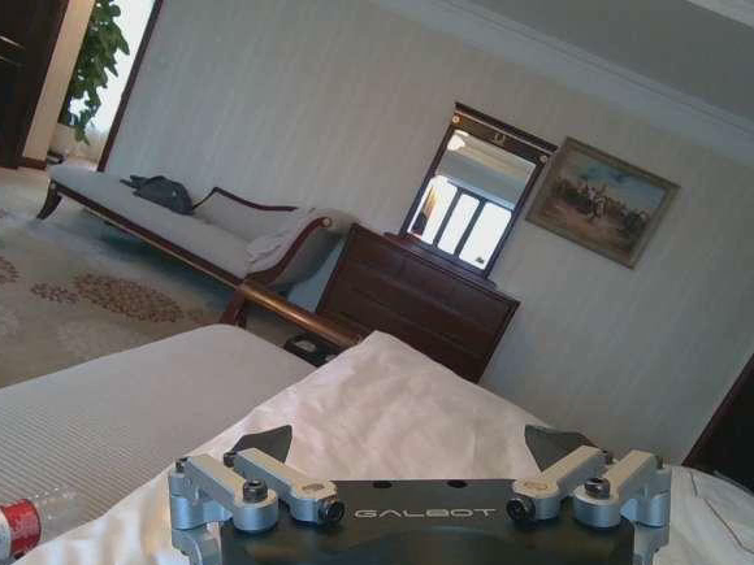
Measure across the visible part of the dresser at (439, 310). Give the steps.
Physical size ≈ 113.0 cm
Edge pixels: (336, 266), (501, 337)
Size in pixels = √((501 - 336)² + (337 - 266)²) = 180 px
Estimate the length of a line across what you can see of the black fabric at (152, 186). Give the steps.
Physical size ≈ 48.8 cm
Edge pixels: (130, 177), (191, 203)
Size in pixels = √((191 - 130)² + (203 - 177)²) = 66 px
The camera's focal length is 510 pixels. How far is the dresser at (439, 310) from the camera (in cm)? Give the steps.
Depth = focal length · physical size / size in pixels = 510 · 113.0 / 180 = 320.2 cm
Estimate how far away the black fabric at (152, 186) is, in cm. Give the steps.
Depth = focal length · physical size / size in pixels = 510 · 48.8 / 66 = 377.1 cm
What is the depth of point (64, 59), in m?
4.19
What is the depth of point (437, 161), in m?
3.50
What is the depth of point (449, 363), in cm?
326.0
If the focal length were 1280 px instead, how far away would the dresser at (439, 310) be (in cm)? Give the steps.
Depth = focal length · physical size / size in pixels = 1280 · 113.0 / 180 = 803.6 cm
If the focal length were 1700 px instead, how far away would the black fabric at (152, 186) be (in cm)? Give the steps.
Depth = focal length · physical size / size in pixels = 1700 · 48.8 / 66 = 1257.0 cm
